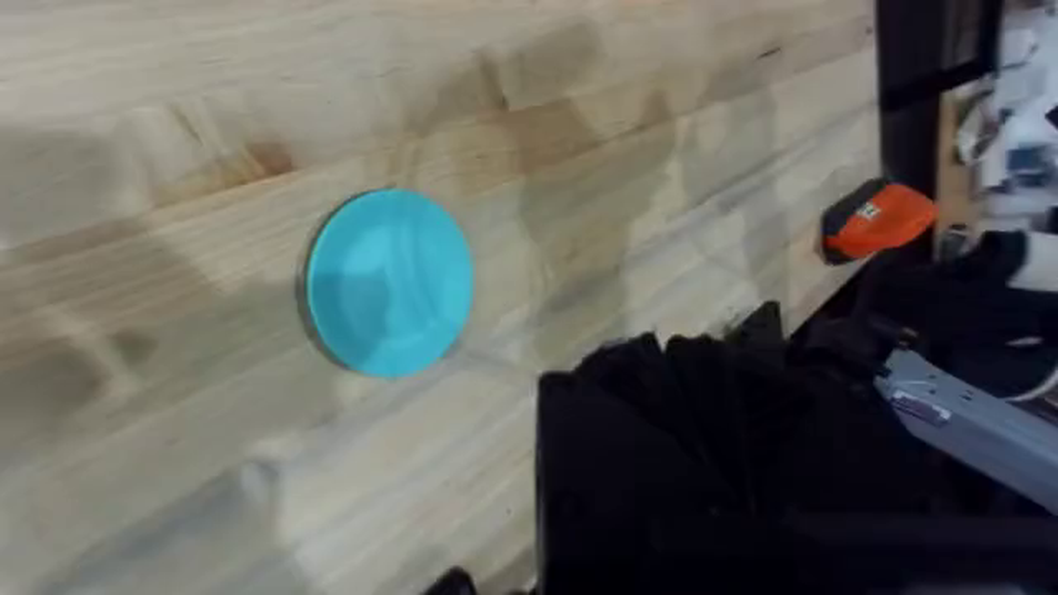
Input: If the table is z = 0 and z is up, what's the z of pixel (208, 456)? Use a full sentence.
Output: Measured up from the table, pixel (208, 456) is at 0.0 cm.
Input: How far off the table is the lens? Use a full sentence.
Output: The camera is 33.6 cm above the table.
